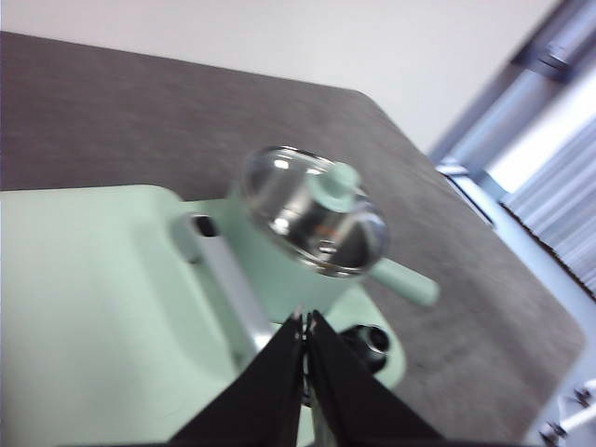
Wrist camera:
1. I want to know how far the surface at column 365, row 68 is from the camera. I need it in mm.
Roughly 1066 mm.
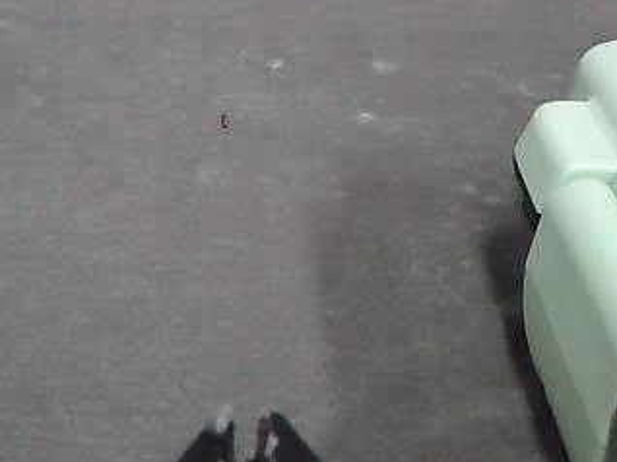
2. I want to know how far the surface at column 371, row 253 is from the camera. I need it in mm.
Roughly 365 mm.
